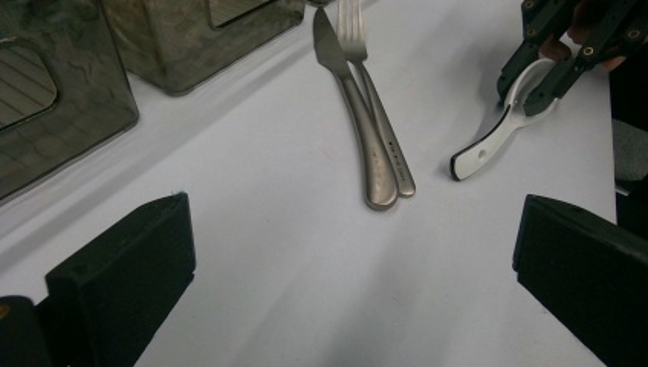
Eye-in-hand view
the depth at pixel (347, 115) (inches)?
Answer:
Roughly 8.7 inches.
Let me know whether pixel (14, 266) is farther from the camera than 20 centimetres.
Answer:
nope
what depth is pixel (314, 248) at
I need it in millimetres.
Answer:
Somewhere near 157 millimetres.
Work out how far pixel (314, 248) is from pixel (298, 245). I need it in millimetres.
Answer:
~7 millimetres
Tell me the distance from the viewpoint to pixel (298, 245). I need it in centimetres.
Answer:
It's about 15.7 centimetres away.
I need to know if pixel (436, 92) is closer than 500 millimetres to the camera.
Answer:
yep
